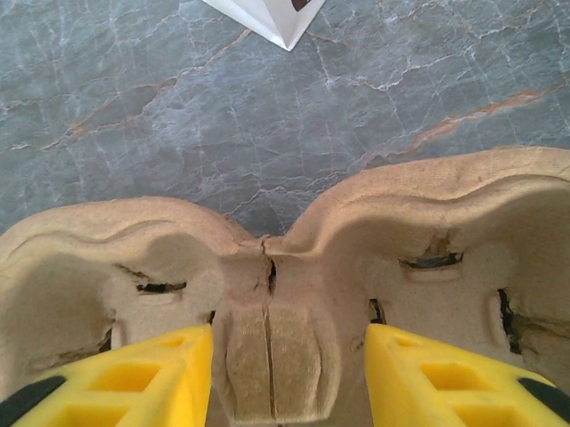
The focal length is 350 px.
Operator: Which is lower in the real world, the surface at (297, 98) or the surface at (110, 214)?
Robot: surface at (297, 98)
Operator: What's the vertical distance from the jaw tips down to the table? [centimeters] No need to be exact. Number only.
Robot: 7
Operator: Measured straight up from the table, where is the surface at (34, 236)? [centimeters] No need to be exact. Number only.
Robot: 7
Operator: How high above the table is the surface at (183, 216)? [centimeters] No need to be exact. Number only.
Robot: 7
